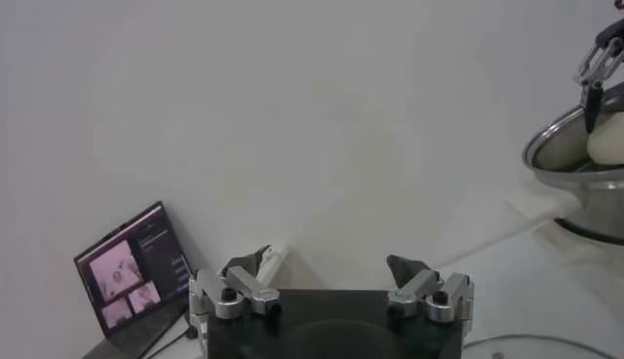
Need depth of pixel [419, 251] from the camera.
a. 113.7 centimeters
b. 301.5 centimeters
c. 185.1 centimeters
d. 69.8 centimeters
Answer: d
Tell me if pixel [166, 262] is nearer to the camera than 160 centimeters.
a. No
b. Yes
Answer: b
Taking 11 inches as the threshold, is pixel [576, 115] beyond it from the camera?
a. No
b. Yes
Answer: b
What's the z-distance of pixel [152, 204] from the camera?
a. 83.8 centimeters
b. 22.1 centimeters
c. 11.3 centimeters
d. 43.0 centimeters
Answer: a
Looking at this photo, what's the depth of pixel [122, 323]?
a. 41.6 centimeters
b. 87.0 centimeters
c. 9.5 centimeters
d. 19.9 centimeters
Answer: b
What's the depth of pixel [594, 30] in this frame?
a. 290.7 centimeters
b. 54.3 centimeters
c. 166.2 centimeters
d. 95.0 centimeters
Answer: b
